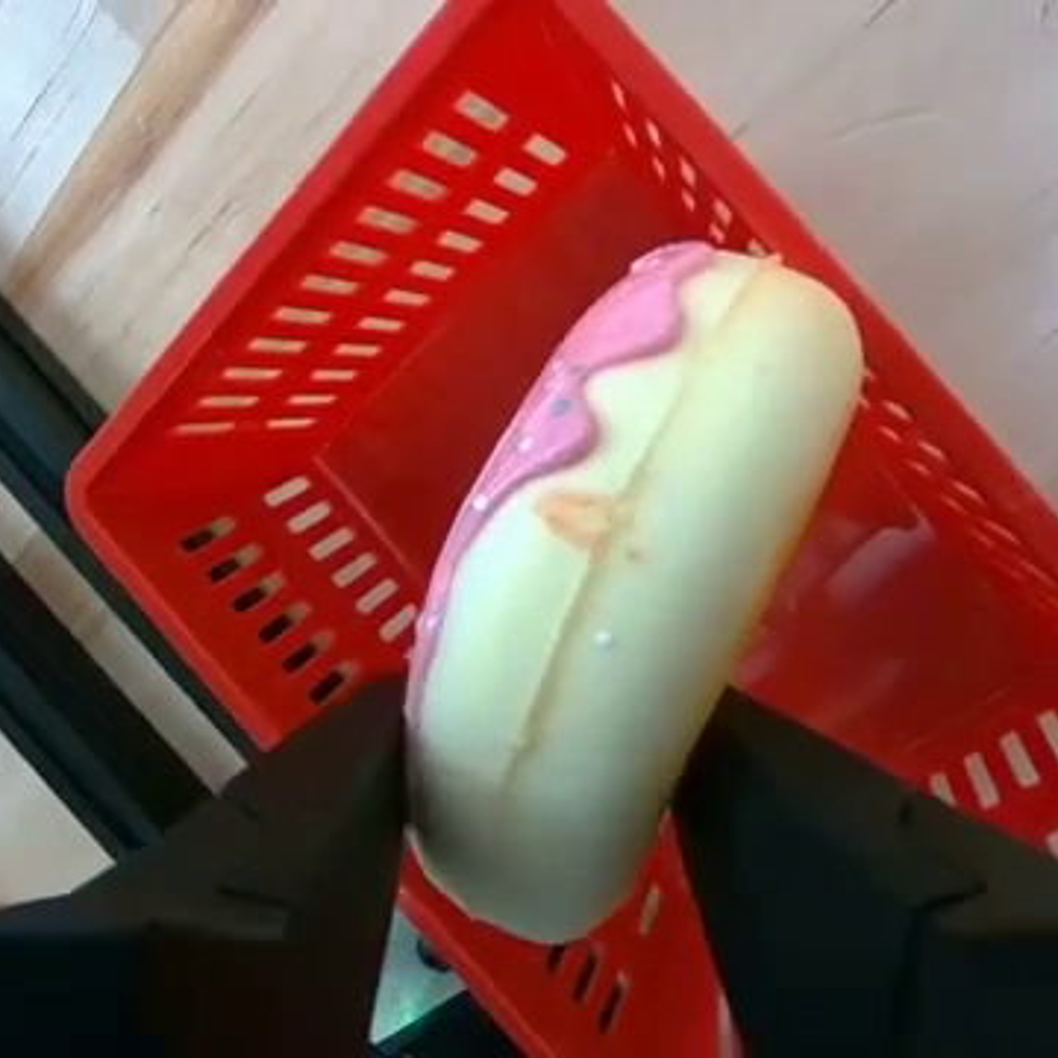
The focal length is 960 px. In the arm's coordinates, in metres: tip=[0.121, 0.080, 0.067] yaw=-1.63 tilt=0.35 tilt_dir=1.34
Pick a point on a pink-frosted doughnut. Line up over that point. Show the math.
Pink-frosted doughnut: pixel (639, 559)
Where the gripper would land: (543, 703)
Gap right in the picture ≈ 0.013 m
Gap up in the picture ≈ 0.026 m
Picture right, in the arm's axes = (cos(yaw), sin(yaw)) = (cos(-1.63), sin(-1.63)) = (-0.059, -0.998)
Picture up, in the arm's axes = (-sin(yaw), cos(yaw)) = (0.998, -0.059)
Move = gap right · picture right + gap up · picture up = 0.013 · (-0.059, -0.998) + 0.026 · (0.998, -0.059) = (0.025, -0.015) m
Target = tip + move = (0.121, 0.080) + (0.025, -0.015) = (0.146, 0.065) m
Distance to move = √(0.025² + (-0.015)²) = 0.029 m
Lined up before moving (within 0.02 m)? 0.029 ≥ 0.02, so no
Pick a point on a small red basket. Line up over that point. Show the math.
Small red basket: pixel (386, 383)
Where the gripper would land: (543, 703)
Gap right in the picture ≈ -0.056 m
Gap up in the picture ≈ 0.025 m
Picture right, in the arm's axes = (cos(yaw), sin(yaw)) = (cos(-1.63), sin(-1.63)) = (-0.059, -0.998)
Picture up, in the arm's axes = (-sin(yaw), cos(yaw)) = (0.998, -0.059)
Move = gap right · picture right + gap up · picture up = -0.056 · (-0.059, -0.998) + 0.025 · (0.998, -0.059) = (0.028, 0.054) m
Target = tip + move = (0.121, 0.080) + (0.028, 0.054) = (0.149, 0.134) m
Distance to move = √(0.028² + 0.054²) = 0.061 m
Lined up before moving (within 0.02 m)? 0.061 ≥ 0.02, so no
